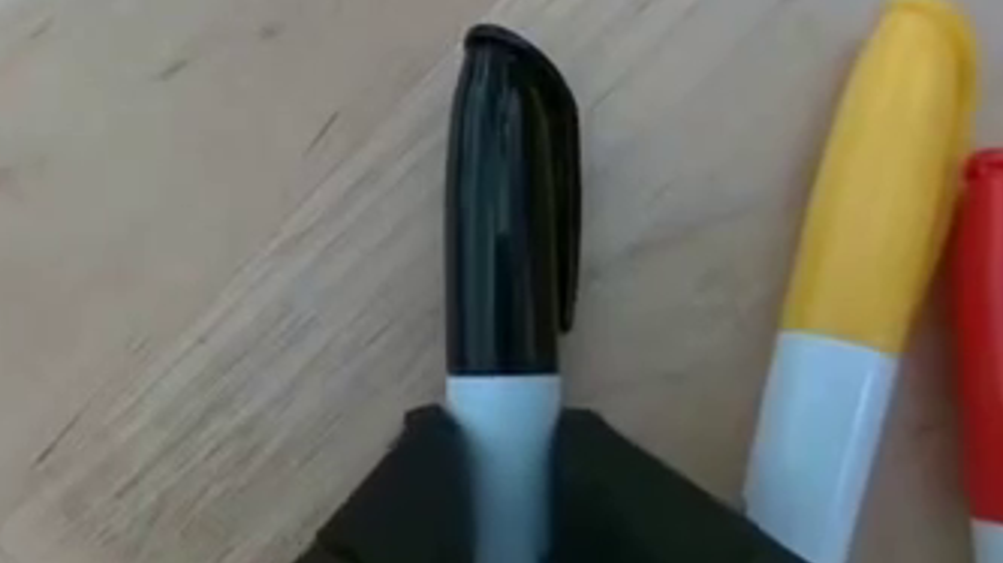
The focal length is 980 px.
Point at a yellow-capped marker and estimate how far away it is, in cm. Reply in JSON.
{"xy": [902, 127], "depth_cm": 9.4}
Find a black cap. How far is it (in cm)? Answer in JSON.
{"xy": [513, 112], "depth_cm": 9.8}
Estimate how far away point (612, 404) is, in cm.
10.1
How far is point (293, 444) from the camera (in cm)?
10.5
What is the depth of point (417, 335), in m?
0.104
